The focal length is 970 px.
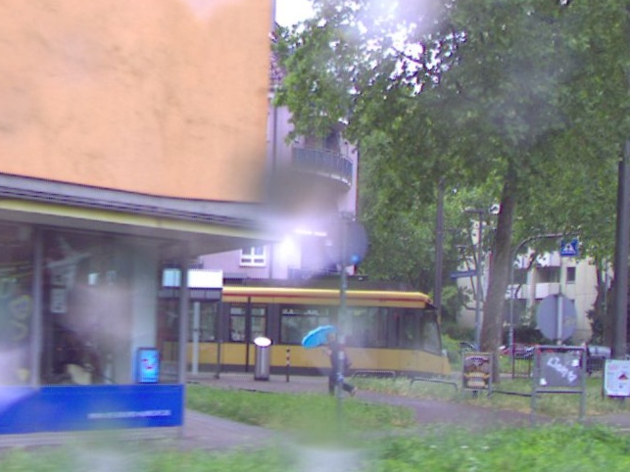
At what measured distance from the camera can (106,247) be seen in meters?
14.1

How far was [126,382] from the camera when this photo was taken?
1268cm

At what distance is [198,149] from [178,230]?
1428mm

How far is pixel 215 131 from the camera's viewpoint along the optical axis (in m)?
13.4

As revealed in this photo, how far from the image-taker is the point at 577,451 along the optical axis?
10.6 m

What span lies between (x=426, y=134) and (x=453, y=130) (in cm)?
59

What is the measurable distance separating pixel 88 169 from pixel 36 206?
1899 millimetres

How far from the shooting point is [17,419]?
10742mm

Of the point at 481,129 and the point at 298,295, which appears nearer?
the point at 481,129

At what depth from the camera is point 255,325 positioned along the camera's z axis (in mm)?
31185

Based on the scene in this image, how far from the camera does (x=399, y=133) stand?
83.4 ft

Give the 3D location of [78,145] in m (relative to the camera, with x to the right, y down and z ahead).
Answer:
(-2.90, -1.11, 11.89)

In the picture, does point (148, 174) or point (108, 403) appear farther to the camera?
point (148, 174)

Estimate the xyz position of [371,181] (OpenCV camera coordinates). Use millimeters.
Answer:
(1408, -1400, 27891)

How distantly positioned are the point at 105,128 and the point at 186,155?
131cm

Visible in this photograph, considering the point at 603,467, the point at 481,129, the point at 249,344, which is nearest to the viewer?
the point at 603,467

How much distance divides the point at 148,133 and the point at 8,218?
2625mm

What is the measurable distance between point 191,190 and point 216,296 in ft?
51.1

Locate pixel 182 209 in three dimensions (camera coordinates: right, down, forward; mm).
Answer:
(-1587, -322, 11722)

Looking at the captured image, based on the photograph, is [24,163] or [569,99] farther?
[569,99]

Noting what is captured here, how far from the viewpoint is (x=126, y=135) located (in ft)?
41.1

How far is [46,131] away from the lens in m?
11.5

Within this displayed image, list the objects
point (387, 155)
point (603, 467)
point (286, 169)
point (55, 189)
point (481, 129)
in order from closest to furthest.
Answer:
point (603, 467) → point (55, 189) → point (387, 155) → point (481, 129) → point (286, 169)
